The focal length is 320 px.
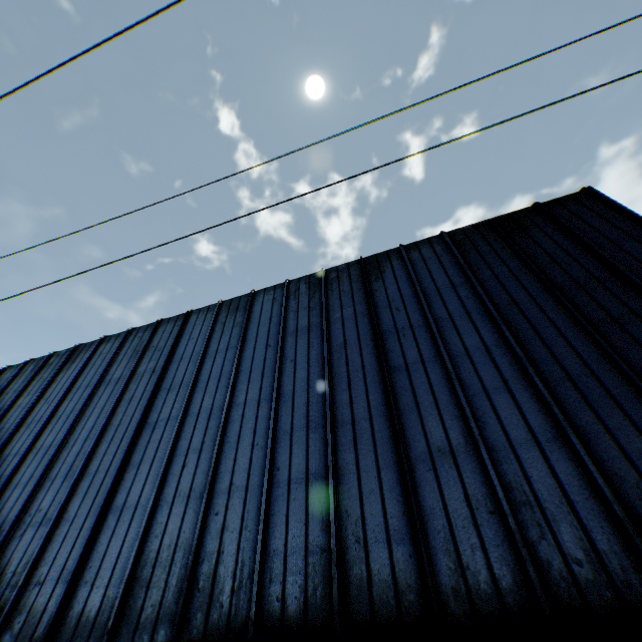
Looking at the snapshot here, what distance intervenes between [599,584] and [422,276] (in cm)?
735

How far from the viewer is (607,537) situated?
15.0 feet

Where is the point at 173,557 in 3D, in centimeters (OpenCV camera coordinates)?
(-296, 473, 643)

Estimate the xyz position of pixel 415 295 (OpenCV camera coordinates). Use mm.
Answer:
(2743, -740, 9289)

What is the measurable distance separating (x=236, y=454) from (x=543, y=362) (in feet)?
23.1

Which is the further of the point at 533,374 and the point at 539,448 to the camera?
the point at 533,374

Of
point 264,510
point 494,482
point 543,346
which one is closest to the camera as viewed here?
point 494,482

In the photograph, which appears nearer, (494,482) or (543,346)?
(494,482)

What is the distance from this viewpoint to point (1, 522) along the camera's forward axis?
339 inches

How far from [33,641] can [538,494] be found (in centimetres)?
973

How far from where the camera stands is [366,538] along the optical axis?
18.2 feet

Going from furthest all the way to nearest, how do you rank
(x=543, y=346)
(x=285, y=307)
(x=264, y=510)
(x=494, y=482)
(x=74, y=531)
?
(x=285, y=307)
(x=74, y=531)
(x=543, y=346)
(x=264, y=510)
(x=494, y=482)

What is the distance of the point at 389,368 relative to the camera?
25.7 ft

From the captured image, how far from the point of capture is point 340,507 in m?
6.02

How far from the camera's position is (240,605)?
5477mm

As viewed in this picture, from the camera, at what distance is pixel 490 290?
847cm

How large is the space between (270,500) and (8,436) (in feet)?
35.2

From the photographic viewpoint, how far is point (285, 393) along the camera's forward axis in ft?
27.5

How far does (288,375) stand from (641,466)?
703cm

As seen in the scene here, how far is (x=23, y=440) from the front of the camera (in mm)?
10805

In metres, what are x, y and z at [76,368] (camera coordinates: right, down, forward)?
(-9.87, 1.93, 12.97)

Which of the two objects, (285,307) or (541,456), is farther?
(285,307)

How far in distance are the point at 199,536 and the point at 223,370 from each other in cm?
443
